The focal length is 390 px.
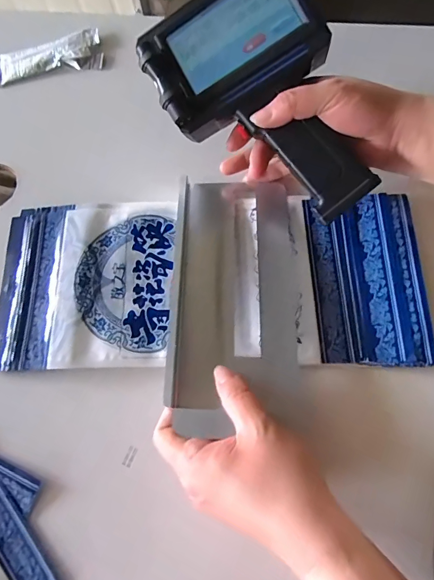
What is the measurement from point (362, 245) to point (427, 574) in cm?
23.6

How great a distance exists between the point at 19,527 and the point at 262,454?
20.3 cm

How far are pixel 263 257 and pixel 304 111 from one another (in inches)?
4.90

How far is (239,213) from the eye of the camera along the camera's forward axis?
0.369 metres

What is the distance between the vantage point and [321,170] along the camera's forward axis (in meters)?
0.305

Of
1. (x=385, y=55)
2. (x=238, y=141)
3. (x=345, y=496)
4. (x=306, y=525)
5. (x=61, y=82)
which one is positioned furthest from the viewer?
(x=385, y=55)

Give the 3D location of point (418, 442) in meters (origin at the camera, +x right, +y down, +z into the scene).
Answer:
(0.147, 0.110, 0.298)

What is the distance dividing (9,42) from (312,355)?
1.619 ft

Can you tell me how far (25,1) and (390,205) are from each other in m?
1.092

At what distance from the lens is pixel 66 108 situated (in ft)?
1.392

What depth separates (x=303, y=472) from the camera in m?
0.241

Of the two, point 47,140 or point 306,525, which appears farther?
point 47,140

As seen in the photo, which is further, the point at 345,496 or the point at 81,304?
the point at 81,304

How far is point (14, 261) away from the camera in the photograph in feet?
1.190

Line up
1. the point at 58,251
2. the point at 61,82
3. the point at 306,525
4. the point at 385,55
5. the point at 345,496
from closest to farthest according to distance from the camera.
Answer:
the point at 306,525 → the point at 345,496 → the point at 58,251 → the point at 61,82 → the point at 385,55

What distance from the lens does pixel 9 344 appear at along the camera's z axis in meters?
0.338

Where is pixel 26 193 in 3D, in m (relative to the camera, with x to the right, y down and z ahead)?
(-0.213, -0.108, 0.421)

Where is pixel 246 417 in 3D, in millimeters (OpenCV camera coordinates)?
(19, 82, 259)

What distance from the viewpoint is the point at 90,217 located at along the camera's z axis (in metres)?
0.364

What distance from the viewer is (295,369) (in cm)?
32.1

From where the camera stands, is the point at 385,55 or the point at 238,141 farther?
the point at 385,55

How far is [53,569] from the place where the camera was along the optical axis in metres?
0.293

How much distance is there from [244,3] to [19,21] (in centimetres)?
31.3
